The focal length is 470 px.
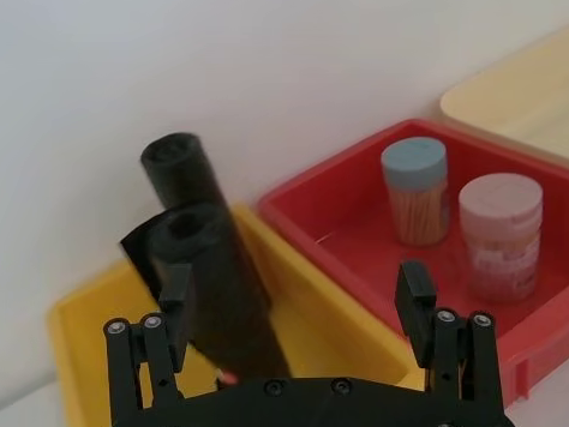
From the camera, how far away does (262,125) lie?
0.405m

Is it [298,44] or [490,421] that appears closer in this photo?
[490,421]

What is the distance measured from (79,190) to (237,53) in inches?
6.34

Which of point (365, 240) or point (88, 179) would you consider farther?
point (365, 240)

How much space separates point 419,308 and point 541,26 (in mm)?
492

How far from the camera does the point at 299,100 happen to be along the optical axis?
0.415 meters

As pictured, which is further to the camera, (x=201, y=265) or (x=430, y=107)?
(x=430, y=107)

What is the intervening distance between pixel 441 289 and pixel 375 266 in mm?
61

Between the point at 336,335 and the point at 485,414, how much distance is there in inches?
8.12

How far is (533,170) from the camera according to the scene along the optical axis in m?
0.347

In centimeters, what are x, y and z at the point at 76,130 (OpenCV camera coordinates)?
(-15.1, -6.0, 34.3)

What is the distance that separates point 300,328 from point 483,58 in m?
0.344

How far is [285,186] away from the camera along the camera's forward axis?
43.1 centimetres

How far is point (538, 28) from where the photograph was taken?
51.8 cm

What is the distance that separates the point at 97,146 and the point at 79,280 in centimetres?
11.7

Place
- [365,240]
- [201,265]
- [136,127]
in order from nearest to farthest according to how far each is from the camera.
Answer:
[201,265] → [136,127] → [365,240]

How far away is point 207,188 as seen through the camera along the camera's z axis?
311mm

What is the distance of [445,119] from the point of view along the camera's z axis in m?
0.438

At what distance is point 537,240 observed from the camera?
0.312 meters

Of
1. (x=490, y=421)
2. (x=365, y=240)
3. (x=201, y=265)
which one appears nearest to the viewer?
(x=490, y=421)

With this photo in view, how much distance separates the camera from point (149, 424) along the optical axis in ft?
0.354

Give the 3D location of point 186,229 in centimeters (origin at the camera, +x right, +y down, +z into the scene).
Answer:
(-4.7, 0.8, 22.8)

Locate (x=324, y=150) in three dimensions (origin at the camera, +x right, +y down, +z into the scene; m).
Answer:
(0.038, -0.059, 0.447)
